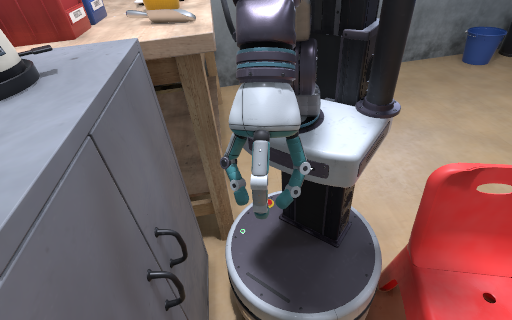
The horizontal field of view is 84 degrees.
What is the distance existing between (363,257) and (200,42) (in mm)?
789

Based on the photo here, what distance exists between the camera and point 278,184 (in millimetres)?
1529

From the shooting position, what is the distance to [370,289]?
0.810 metres

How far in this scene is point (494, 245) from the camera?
2.575ft

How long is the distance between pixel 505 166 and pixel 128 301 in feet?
2.854

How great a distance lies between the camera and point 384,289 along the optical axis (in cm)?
101.5

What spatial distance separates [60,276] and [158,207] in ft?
1.097

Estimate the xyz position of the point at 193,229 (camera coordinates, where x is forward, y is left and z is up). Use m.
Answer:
(0.942, 0.208, -0.231)

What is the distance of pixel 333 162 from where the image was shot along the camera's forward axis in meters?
0.501

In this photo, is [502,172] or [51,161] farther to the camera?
[502,172]

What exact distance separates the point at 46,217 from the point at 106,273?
0.413ft

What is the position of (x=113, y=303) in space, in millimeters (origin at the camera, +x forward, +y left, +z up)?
(357, 180, -181)

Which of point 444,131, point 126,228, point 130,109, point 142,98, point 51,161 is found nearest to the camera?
point 51,161

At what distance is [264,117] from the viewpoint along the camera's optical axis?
10.09 inches

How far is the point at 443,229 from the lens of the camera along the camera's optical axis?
795 mm

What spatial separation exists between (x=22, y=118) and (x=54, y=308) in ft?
0.793

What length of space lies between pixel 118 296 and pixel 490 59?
10.799 ft

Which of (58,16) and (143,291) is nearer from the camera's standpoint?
(143,291)

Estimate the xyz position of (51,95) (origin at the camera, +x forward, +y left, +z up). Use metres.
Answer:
(0.410, 0.297, 0.094)

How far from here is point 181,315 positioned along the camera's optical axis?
0.648m

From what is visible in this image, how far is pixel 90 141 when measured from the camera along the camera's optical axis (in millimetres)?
362

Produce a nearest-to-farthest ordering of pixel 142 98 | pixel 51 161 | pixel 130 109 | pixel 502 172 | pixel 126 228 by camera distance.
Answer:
1. pixel 51 161
2. pixel 126 228
3. pixel 130 109
4. pixel 142 98
5. pixel 502 172

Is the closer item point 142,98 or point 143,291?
point 143,291
